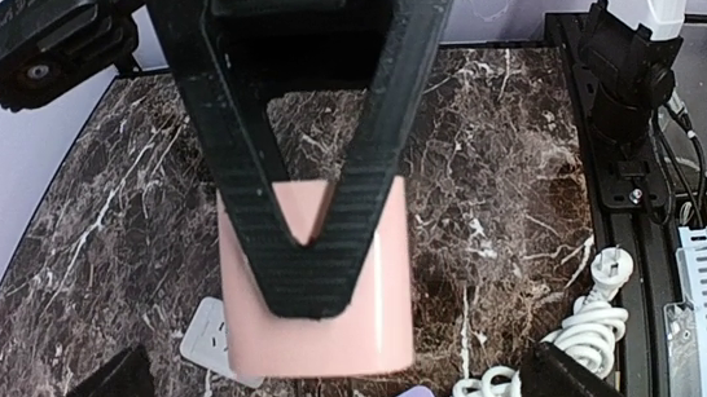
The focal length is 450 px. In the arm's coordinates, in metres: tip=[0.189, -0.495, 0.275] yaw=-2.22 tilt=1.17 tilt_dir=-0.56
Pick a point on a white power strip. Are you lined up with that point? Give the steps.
White power strip: at (203, 347)
Spot straight below the gripper: (343, 377)
Gap right in the image ≈ -0.156 m
Gap up in the image ≈ 0.073 m
Image right, in the arm's axes = (cos(yaw), sin(yaw)) = (cos(-2.22), sin(-2.22)) = (-0.605, -0.797)
Image up, in the arm's axes = (-sin(yaw), cos(yaw)) = (0.797, -0.605)
Move = gap right · image right + gap up · image up = -0.156 · (-0.605, -0.797) + 0.073 · (0.797, -0.605) = (0.153, 0.080) m
Target = tip + move = (0.189, -0.495) + (0.153, 0.080) = (0.342, -0.415) m
Distance to move = √(0.153² + 0.080²) = 0.173 m
Lined up (within 0.02 m)? 0.173 ≥ 0.02, so no
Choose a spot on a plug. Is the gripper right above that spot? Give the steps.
Plug: at (611, 267)
Spot straight below the gripper: (343, 377)
Gap right in the image ≈ 0.164 m
Gap up in the image ≈ 0.098 m
Image right, in the arm's axes = (cos(yaw), sin(yaw)) = (cos(-2.22), sin(-2.22)) = (-0.605, -0.797)
Image up, in the arm's axes = (-sin(yaw), cos(yaw)) = (0.797, -0.605)
Move = gap right · image right + gap up · image up = 0.164 · (-0.605, -0.797) + 0.098 · (0.797, -0.605) = (-0.021, -0.190) m
Target = tip + move = (0.189, -0.495) + (-0.021, -0.190) = (0.168, -0.685) m
Distance to move = √((-0.021)² + (-0.190)²) = 0.191 m
Lined up (within 0.02 m)? 0.191 ≥ 0.02, so no
